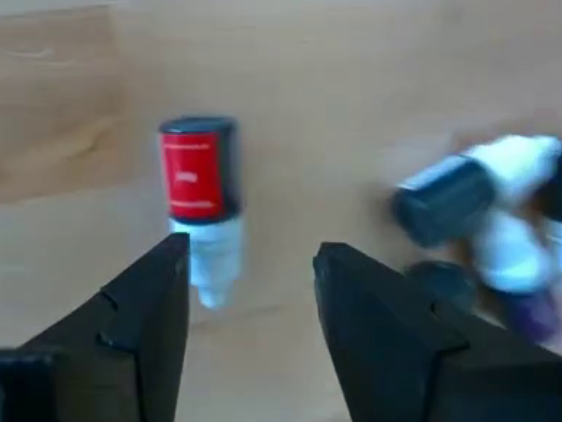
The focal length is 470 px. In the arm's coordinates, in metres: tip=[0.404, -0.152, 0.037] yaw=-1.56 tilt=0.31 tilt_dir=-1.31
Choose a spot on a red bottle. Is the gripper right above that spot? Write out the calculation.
Red bottle: pixel (197, 205)
Where the gripper would land: (239, 237)
Error right in the image ~ -0.011 m
Error up in the image ~ 0.010 m
Image right, in the arm's axes = (cos(yaw), sin(yaw)) = (cos(-1.56), sin(-1.56)) = (0.011, -1.000)
Image up, in the arm's axes = (-sin(yaw), cos(yaw)) = (1.000, 0.011)
Move = error right * image right + error up * image up = -0.011 * (0.011, -1.000) + 0.010 * (1.000, 0.011) = (0.010, 0.011) m
Target = tip + move = (0.404, -0.152) + (0.010, 0.011) = (0.414, -0.141) m
Distance to move = sqrt(0.010**2 + 0.011**2) = 0.015 m
Lined up (within 0.02 m)? 0.015 < 0.02, so yes
